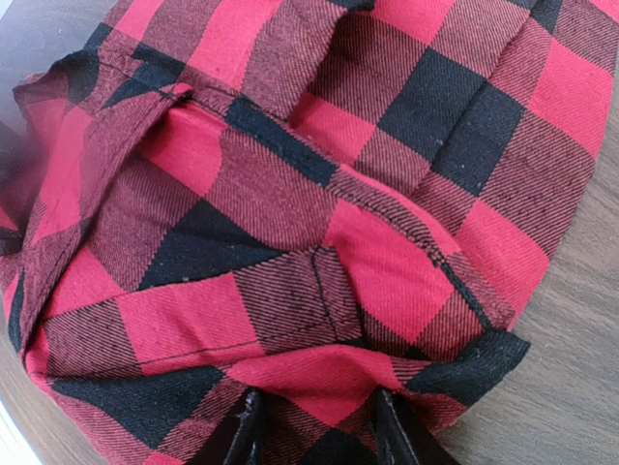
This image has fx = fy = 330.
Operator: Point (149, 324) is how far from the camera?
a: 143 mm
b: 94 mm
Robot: b: 94 mm
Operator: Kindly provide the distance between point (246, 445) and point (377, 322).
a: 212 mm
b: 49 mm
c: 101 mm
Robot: b: 49 mm
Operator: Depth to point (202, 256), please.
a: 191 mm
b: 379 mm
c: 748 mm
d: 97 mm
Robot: d: 97 mm
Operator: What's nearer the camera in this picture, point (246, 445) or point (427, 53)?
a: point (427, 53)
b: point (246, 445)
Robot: b: point (246, 445)
